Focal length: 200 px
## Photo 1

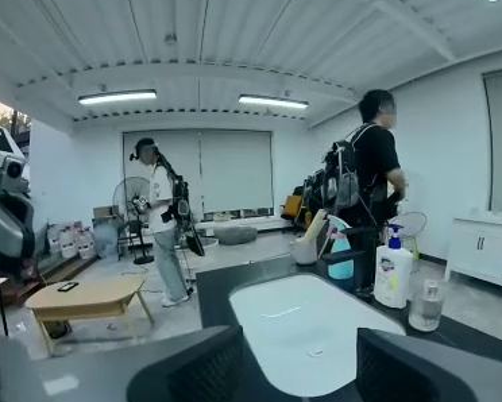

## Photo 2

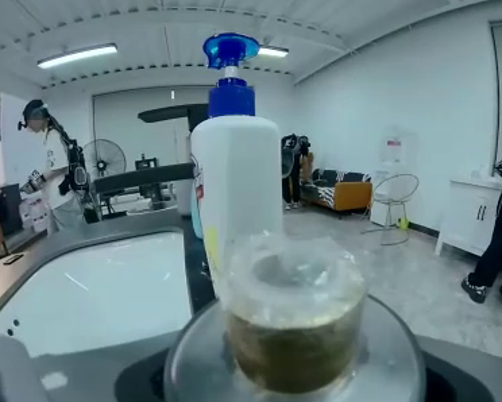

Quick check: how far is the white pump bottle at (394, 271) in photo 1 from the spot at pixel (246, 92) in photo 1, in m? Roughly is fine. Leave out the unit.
4.2
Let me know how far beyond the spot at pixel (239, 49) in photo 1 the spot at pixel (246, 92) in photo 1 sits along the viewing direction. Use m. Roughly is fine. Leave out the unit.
1.4
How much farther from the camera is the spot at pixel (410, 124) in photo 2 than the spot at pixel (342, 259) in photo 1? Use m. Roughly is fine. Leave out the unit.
1.6
